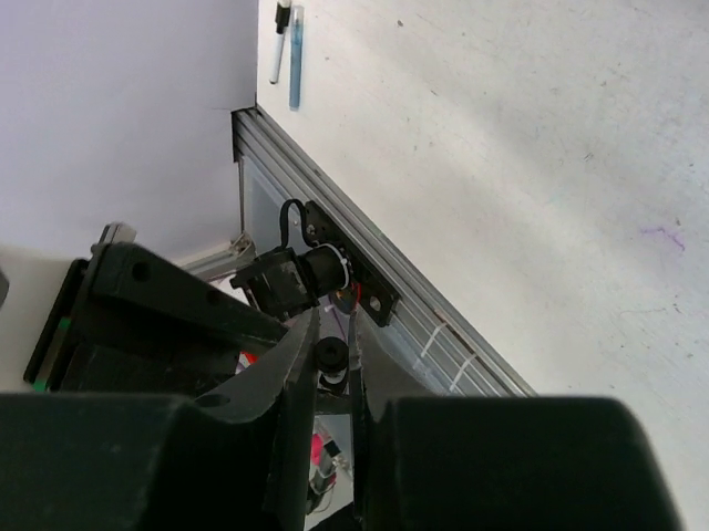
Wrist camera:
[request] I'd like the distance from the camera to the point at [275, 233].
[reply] Looks like 30 inches.
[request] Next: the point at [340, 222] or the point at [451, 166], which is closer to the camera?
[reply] The point at [451, 166].
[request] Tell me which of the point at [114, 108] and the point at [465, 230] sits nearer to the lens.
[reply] The point at [465, 230] is the nearer one.
